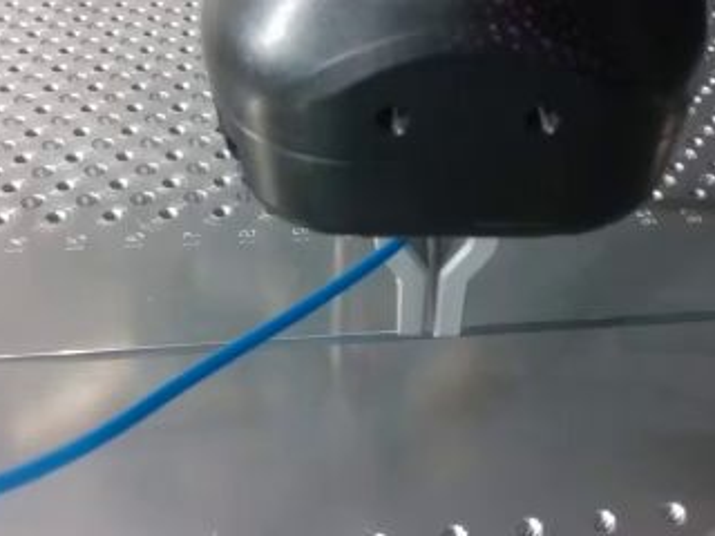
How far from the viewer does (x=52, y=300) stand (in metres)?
0.23

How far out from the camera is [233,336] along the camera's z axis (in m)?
0.22

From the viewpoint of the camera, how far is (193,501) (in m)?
0.17

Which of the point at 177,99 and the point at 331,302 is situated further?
the point at 177,99

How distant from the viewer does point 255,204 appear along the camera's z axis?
0.27 metres

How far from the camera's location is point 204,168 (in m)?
0.29

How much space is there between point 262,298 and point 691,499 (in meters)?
0.14

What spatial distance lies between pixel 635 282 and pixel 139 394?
0.571ft

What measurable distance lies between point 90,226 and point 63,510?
0.12m

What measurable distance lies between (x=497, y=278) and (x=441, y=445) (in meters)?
0.08

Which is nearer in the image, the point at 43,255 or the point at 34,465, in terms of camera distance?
the point at 34,465

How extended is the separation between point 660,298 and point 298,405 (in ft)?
0.44

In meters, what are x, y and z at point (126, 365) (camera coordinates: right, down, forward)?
(-0.070, 0.029, 0.207)

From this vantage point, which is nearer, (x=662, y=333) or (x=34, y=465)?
(x=34, y=465)

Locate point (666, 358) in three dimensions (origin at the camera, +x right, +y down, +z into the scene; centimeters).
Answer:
(10.1, 2.9, 21.8)

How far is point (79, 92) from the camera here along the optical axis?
32.7cm

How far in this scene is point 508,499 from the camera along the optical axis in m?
0.18

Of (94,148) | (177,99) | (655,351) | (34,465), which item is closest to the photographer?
(34,465)

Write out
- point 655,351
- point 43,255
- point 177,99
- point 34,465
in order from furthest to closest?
1. point 177,99
2. point 43,255
3. point 655,351
4. point 34,465

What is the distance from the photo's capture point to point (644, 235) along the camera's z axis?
0.27 metres

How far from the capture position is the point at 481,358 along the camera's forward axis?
214 mm

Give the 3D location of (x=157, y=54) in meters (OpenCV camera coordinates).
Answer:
(-0.103, -0.110, 0.360)

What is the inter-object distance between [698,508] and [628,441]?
0.02 metres
